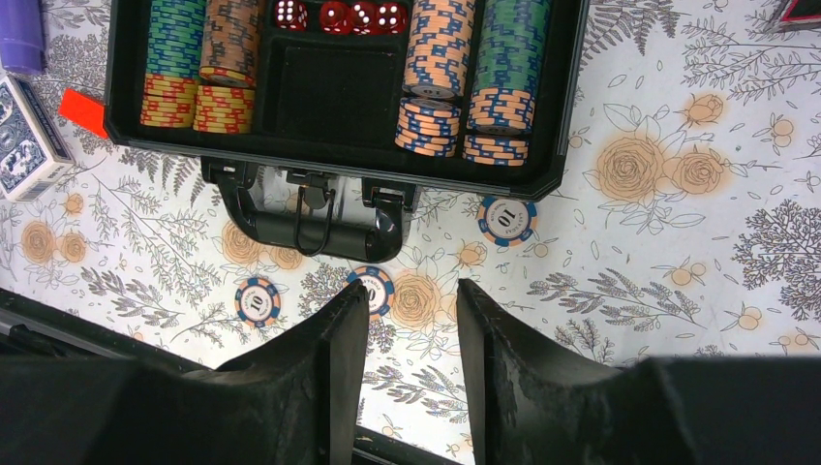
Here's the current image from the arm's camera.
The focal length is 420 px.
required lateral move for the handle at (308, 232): Left
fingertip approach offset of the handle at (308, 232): 0.113 m
